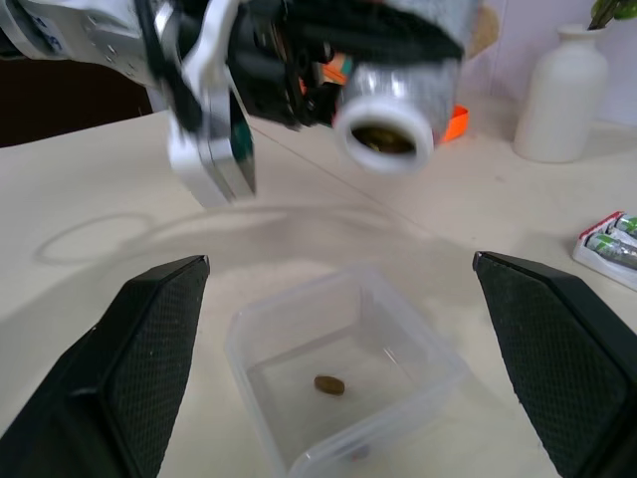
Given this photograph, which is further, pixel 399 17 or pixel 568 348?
pixel 399 17

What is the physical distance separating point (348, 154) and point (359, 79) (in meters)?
0.037

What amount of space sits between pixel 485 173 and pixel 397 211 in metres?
0.138

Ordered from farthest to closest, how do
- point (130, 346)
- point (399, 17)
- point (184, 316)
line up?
point (399, 17)
point (184, 316)
point (130, 346)

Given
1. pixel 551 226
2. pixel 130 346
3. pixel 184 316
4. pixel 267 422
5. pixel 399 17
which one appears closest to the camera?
pixel 130 346

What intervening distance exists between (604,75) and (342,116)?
415mm

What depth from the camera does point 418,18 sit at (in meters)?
0.153

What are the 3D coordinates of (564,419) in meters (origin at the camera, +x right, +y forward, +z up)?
(0.045, 0.068, -0.032)

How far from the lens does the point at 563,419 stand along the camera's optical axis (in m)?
0.068

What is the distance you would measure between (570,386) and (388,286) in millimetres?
202

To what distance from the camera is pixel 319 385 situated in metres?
0.244

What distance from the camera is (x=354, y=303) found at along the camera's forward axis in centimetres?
29.2

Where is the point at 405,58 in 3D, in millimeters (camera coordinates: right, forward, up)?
(41, 163, 75)

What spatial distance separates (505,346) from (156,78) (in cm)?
15.0

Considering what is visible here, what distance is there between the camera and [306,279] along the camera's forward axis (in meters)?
0.329

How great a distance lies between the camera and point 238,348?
27.0cm

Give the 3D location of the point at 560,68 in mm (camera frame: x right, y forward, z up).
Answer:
(281, 430, 187)

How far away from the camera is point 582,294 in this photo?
0.234 feet

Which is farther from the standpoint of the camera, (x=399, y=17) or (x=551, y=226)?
(x=551, y=226)

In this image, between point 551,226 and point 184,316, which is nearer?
point 184,316

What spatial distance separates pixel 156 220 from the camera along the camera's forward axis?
1.362 ft

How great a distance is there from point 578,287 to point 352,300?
0.724ft

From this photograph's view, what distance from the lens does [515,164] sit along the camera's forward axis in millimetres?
474
